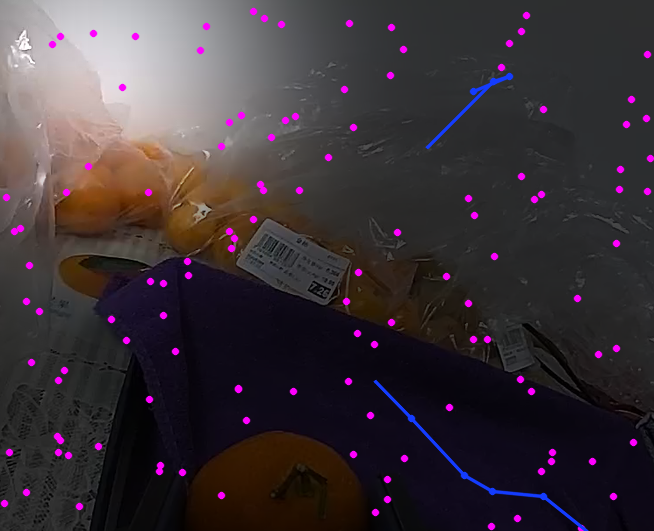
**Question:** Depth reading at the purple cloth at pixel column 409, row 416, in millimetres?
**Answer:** 269 millimeters.

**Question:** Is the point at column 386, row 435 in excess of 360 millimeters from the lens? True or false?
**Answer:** False.

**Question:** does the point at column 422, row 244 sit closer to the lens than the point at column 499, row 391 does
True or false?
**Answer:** False.

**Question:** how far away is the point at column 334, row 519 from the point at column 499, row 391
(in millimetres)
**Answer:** 218 millimeters.

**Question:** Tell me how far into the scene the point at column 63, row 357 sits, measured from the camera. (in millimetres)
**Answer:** 204 millimeters.

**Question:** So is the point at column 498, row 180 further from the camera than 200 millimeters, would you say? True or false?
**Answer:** True.

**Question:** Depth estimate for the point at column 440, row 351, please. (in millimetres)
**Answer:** 281 millimeters.

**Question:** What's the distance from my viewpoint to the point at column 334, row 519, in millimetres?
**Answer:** 99 millimeters.

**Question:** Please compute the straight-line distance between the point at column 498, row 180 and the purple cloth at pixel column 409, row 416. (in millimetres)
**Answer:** 211 millimeters.

